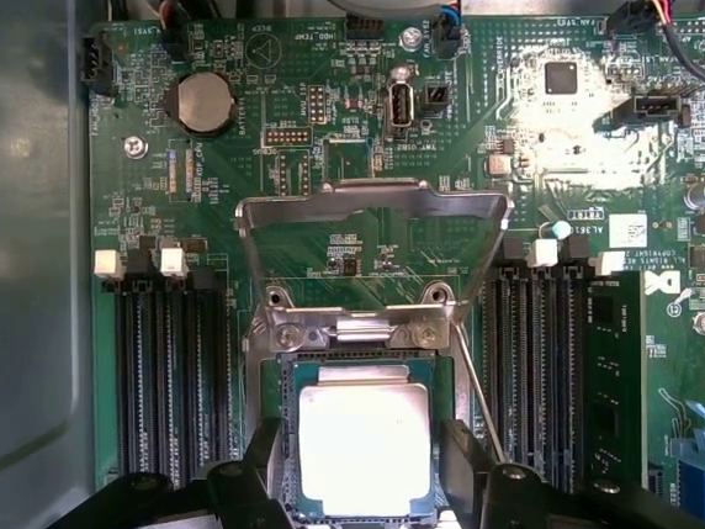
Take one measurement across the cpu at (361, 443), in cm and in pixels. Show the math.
True size ≈ 5.2 cm
Opposite edges: (359, 361), (363, 517)
Size in pixels = √((363 - 359)² + (517 - 361)²) = 156 px
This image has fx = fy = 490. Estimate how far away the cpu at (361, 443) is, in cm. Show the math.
Distance from the camera = focal length × true size / size in pixels = 490 × 5.2 / 156 = 16.3 cm
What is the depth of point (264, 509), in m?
0.084
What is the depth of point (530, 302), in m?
0.163
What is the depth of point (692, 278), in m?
0.168
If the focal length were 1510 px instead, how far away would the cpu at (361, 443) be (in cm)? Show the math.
Distance from the camera = focal length × true size / size in pixels = 1510 × 5.2 / 156 = 50.3 cm
